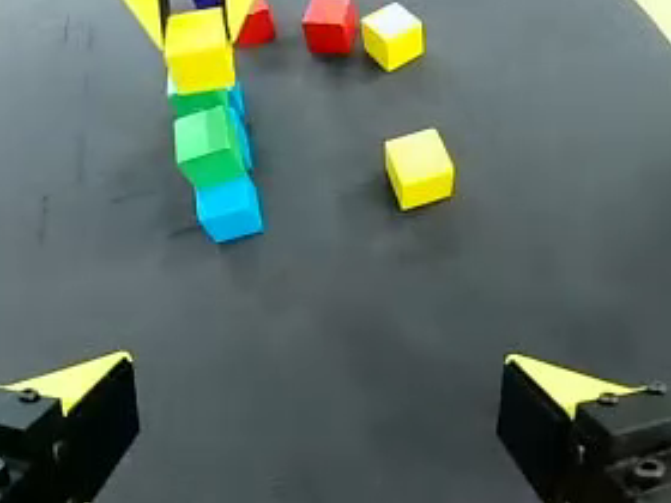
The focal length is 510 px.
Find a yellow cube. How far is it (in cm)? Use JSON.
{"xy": [418, 161], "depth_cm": 26.8}
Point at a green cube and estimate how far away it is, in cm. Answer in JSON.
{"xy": [209, 156], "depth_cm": 26.0}
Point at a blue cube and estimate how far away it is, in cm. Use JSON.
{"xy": [226, 204], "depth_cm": 27.4}
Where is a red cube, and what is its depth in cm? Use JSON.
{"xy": [331, 13], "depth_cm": 34.1}
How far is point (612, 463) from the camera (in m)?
0.062
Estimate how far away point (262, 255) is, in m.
0.289
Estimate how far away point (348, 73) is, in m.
0.349
